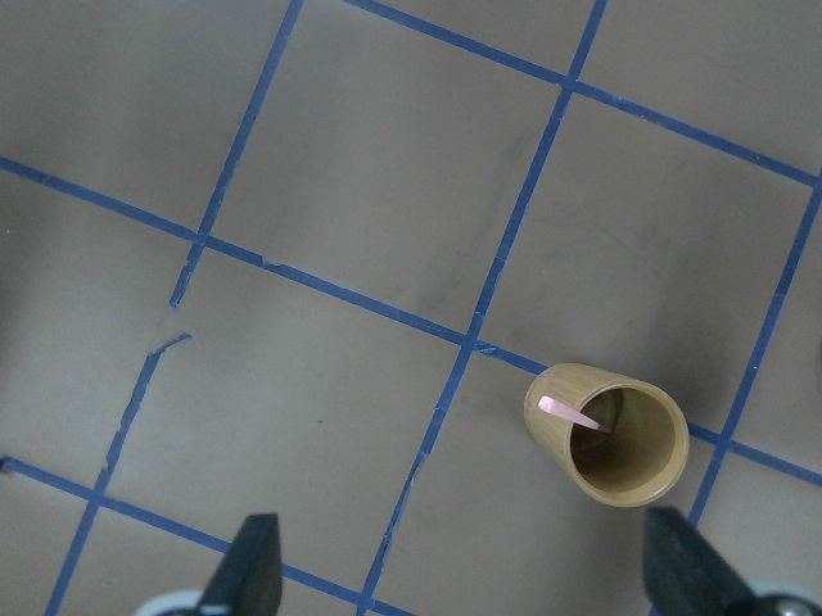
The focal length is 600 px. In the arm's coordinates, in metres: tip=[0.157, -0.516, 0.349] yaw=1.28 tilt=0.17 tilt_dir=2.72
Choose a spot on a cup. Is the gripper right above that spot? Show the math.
Cup: pixel (626, 467)
Going straight down, the gripper lands at: (421, 400)
Offset right in the image ≈ 0.148 m
Offset up in the image ≈ -0.045 m
Image right, in the arm's axes = (cos(yaw), sin(yaw)) = (cos(1.28), sin(1.28)) = (0.287, 0.958)
Image up, in the arm's axes = (-sin(yaw), cos(yaw)) = (-0.958, 0.287)
Move = offset right × image right + offset up × image up = 0.148 × (0.287, 0.958) + (-0.045) × (-0.958, 0.287) = (0.086, 0.129) m
Goal = tip + move = (0.157, -0.516) + (0.086, 0.129) = (0.243, -0.387) m
Length of the move = √(0.086² + 0.129²) = 0.155 m
Lined up (within 0.02 m)? 0.155 ≥ 0.02, so no
